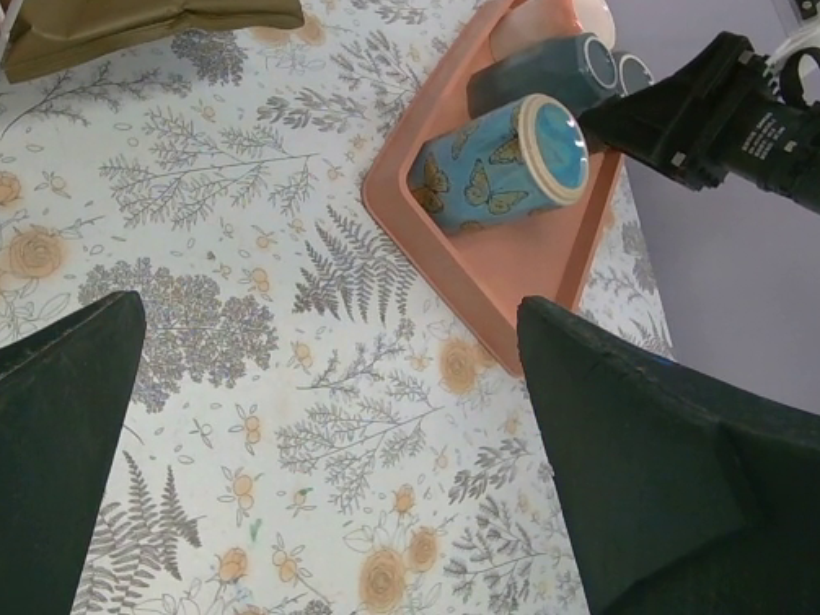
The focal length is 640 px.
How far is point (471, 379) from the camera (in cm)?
53.2
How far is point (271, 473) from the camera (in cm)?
40.2
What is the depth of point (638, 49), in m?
0.809
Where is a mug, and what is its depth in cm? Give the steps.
Pixel: (515, 163)
Edges: (417, 202), (583, 137)
Span in the image = √((583 − 417)² + (202 − 137)²) = 178 px
True span ≈ 13.1 cm
Depth = focal length × true span ÷ span in the image = 640 × 13.1 ÷ 178 = 47.1 cm
